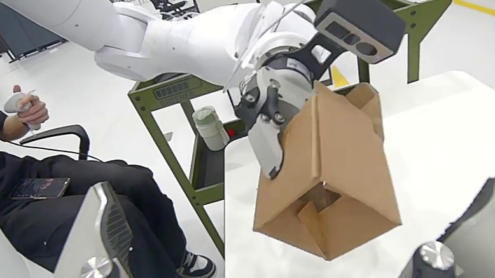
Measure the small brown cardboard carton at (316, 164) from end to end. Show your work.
True size ≈ 12.3 cm
Edges: (306, 103), (333, 258)
Apparent size = √((333 − 306)² + (258 − 103)²) = 157 px
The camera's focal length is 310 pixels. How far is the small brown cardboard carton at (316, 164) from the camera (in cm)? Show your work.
Depth = focal length × true size / apparent size = 310 × 12.3 / 157 = 24.3 cm
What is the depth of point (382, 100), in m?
0.702
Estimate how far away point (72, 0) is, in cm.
37.8
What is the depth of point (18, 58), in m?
4.276
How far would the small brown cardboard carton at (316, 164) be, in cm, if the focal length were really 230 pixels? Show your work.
Depth = focal length × true size / apparent size = 230 × 12.3 / 157 = 18.0 cm
